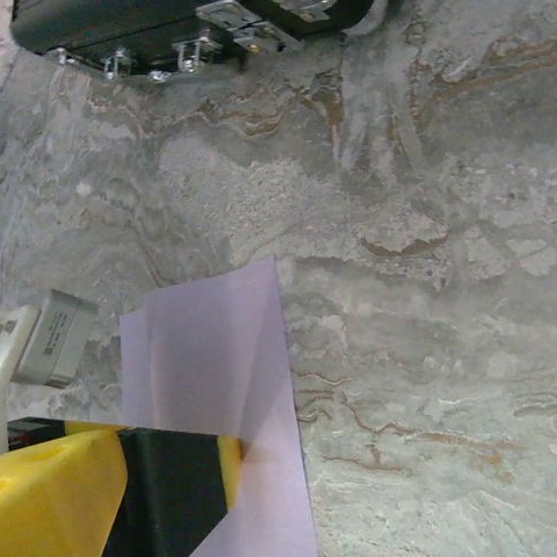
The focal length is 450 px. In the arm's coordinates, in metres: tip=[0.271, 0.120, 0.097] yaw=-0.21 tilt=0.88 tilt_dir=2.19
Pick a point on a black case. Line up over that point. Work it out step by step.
Black case: pixel (158, 40)
Where the gripper would land: (506, 399)
Error right in the image ≈ -0.157 m
Error up in the image ≈ 0.179 m
Image right, in the arm's axes = (cos(yaw), sin(yaw)) = (cos(-0.21), sin(-0.21)) = (0.978, -0.208)
Image up, in the arm's axes = (-sin(yaw), cos(yaw)) = (0.208, 0.978)
Move = error right × image right + error up × image up = -0.157 × (0.978, -0.208) + 0.179 × (0.208, 0.978) = (-0.116, 0.208) m
Goal = tip + move = (0.271, 0.120) + (-0.116, 0.208) = (0.155, 0.328) m
Distance to move = √((-0.116)² + 0.208²) = 0.238 m
Lined up before moving (within 0.02 m)? 0.238 ≥ 0.02, so no
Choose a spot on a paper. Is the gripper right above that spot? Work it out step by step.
Paper: pixel (207, 370)
Where the gripper would land: (506, 399)
Error right in the image ≈ -0.178 m
Error up in the image ≈ 0.001 m
Image right, in the arm's axes = (cos(yaw), sin(yaw)) = (cos(-0.21), sin(-0.21)) = (0.978, -0.208)
Image up, in the arm's axes = (-sin(yaw), cos(yaw)) = (0.208, 0.978)
Move = error right × image right + error up × image up = -0.178 × (0.978, -0.208) + 0.001 × (0.208, 0.978) = (-0.174, 0.038) m
Goal = tip + move = (0.271, 0.120) + (-0.174, 0.038) = (0.097, 0.158) m
Distance to move = √((-0.174)² + 0.038²) = 0.178 m
Lined up (within 0.02 m)? 0.178 ≥ 0.02, so no
